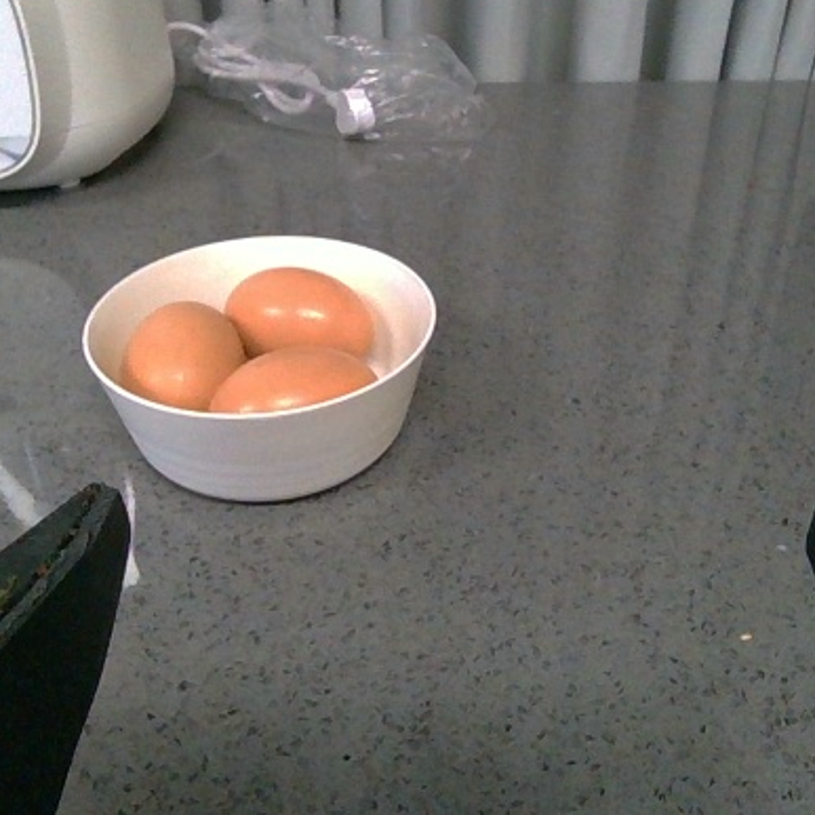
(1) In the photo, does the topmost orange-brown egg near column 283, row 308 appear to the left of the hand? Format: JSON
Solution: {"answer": true}
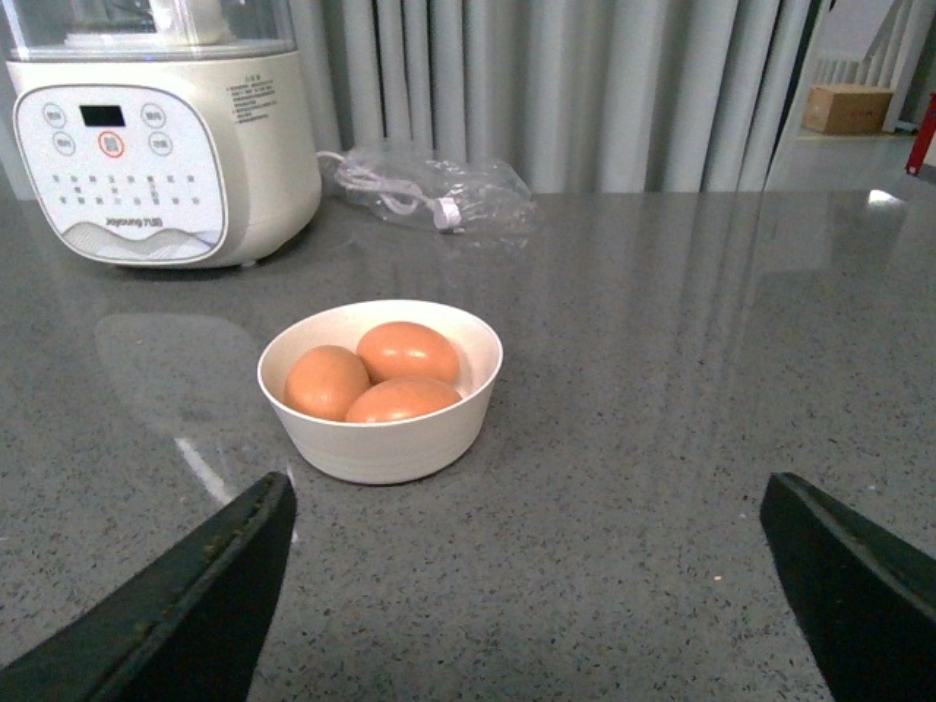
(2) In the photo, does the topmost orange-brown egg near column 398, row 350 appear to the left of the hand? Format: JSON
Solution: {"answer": true}
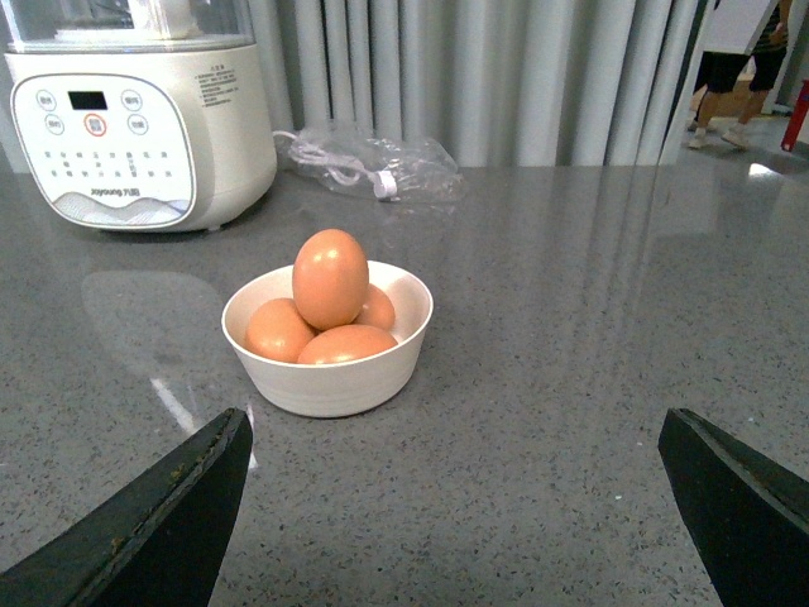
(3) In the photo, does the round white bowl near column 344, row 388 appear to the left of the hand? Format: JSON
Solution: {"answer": true}
